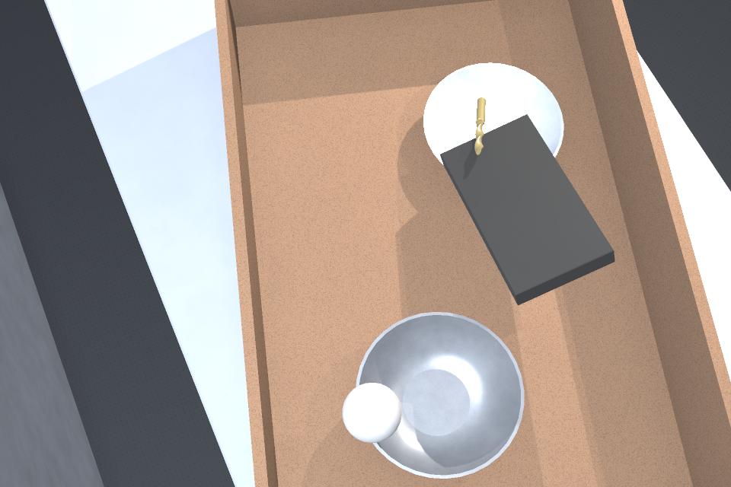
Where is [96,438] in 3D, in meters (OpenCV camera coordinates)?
(-0.493, 0.358, 1.683)

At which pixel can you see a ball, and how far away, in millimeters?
(371,412), 775 millimeters

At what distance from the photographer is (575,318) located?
907 millimetres

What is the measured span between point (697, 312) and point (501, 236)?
0.183 m

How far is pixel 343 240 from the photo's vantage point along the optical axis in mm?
937

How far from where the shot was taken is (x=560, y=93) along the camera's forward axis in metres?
1.003

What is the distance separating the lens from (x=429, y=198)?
0.955 meters

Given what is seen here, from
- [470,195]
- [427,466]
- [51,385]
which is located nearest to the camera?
[427,466]

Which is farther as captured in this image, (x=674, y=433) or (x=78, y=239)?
(x=78, y=239)

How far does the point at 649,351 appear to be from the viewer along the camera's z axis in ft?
2.936

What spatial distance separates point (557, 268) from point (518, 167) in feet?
0.397

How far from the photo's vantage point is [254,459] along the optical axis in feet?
2.423

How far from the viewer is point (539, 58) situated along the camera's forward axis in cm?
101.9

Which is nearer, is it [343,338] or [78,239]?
[343,338]

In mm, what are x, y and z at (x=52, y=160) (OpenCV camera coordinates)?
(-646, -170, 1894)

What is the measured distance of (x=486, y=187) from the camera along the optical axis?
883 mm

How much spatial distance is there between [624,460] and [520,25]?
1.600 feet

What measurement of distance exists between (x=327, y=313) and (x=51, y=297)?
1.047 m
